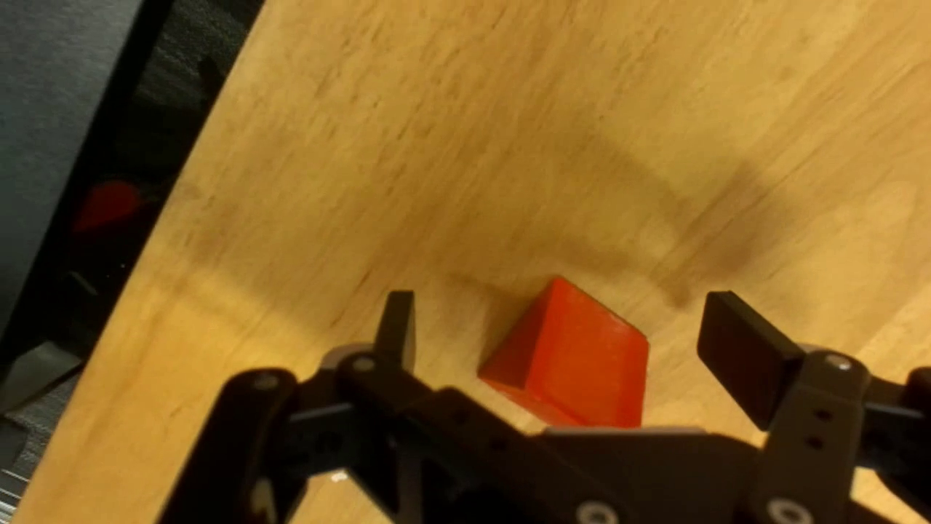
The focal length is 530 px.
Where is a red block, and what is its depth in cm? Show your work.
Pixel: (567, 364)
Edge pixels: (516, 324), (642, 411)
Size in pixels = √((642 - 516)² + (411 - 324)²) = 153 px
Real size ≈ 4.6 cm
Distance = focal length × real size / size in pixels = 530 × 4.6 / 153 = 15.9 cm
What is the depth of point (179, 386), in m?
0.191
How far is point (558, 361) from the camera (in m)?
0.153
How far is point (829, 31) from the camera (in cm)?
15.2
